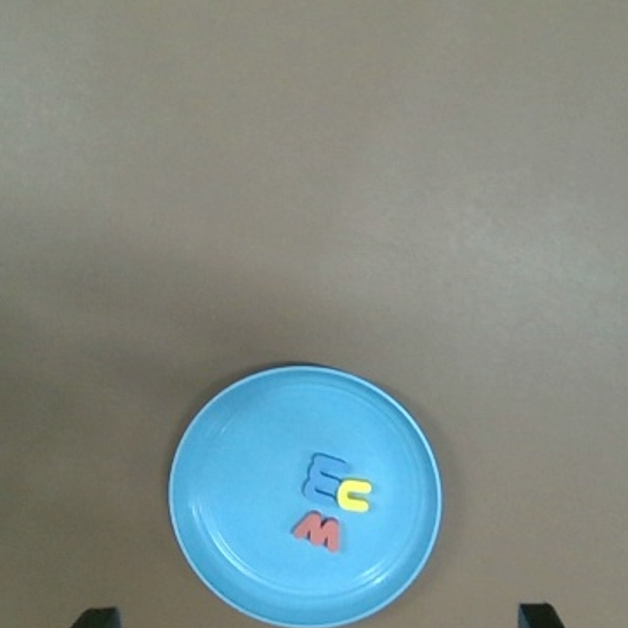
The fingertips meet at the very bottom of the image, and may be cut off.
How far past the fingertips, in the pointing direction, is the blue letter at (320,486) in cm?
Estimated 33.1 cm.
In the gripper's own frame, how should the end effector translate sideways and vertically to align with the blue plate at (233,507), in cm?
Aligning the claw with the blue plate at (233,507) in the gripper's own frame takes 8.6 cm left and 8.2 cm down.
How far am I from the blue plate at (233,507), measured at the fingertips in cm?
Distance is 35.5 cm.
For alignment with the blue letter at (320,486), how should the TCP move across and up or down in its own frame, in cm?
Move the gripper 2.1 cm left and 6.5 cm down.
